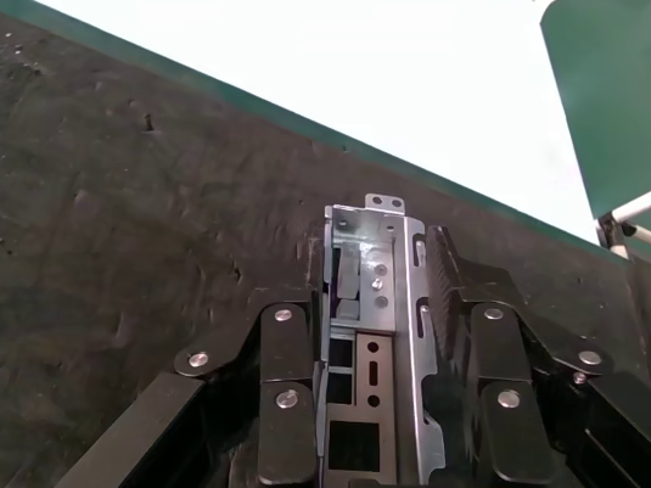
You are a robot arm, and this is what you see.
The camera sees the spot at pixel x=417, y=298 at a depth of 6 inches.
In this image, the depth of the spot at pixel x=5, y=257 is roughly 6 inches.
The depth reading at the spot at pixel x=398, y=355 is 6 inches.
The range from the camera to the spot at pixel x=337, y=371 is 6 inches.
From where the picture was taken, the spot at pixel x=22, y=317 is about 6 inches away.
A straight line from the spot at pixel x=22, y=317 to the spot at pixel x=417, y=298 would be 5 inches long.
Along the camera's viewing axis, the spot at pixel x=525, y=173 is 22 inches out.
